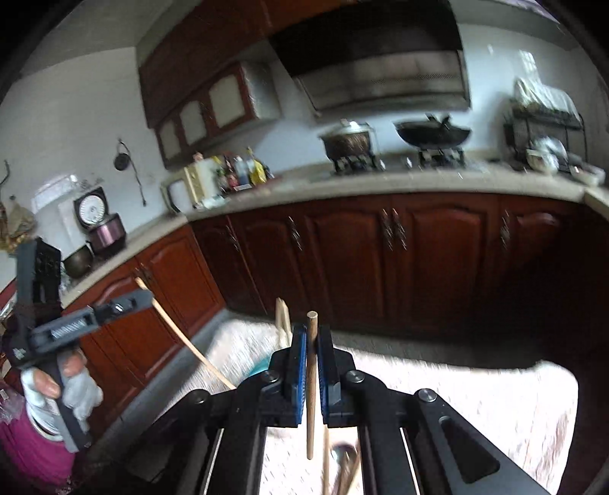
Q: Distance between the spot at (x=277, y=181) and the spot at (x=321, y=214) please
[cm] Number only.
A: 48.9
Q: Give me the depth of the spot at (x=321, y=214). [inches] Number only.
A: 36.1
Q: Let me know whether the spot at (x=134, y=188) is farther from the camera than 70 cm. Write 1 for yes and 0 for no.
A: 1
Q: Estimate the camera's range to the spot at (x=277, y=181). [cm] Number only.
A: 125.0
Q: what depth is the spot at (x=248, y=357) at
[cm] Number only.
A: 51.8
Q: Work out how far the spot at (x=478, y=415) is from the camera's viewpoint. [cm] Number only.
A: 25.1
